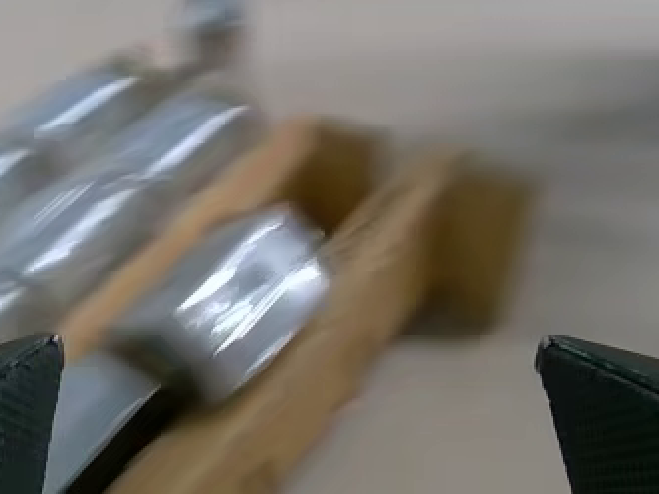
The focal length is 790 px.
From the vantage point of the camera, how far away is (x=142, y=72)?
27.6 centimetres

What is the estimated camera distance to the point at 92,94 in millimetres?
261

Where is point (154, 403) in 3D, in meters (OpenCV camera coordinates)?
(-0.039, 0.035, 0.169)

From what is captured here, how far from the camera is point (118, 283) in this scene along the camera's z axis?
20.2 cm

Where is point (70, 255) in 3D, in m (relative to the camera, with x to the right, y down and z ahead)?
(-0.068, 0.002, 0.201)

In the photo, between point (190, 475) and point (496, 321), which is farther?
point (496, 321)

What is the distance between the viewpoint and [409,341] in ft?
0.764

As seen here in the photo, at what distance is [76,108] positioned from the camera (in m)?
0.254

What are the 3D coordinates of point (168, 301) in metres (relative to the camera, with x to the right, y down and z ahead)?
(-0.035, 0.012, 0.171)

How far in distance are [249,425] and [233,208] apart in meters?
0.075

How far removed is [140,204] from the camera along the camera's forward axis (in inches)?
8.56

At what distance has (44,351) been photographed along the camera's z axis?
93mm

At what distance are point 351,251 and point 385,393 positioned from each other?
0.137 ft

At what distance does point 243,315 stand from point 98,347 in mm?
36

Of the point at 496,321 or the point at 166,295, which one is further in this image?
the point at 496,321

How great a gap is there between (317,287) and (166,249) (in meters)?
0.050

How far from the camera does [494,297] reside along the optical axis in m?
0.223

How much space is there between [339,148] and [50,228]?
0.089 meters

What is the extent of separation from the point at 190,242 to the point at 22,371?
5.17 inches

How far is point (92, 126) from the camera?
0.256 metres
